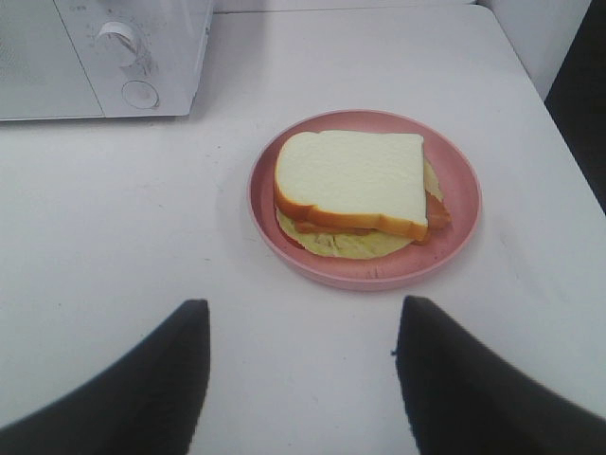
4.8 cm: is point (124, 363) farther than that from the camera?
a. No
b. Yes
b. Yes
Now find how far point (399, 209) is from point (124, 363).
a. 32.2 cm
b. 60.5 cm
a. 32.2 cm
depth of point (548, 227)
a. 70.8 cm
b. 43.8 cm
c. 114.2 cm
b. 43.8 cm
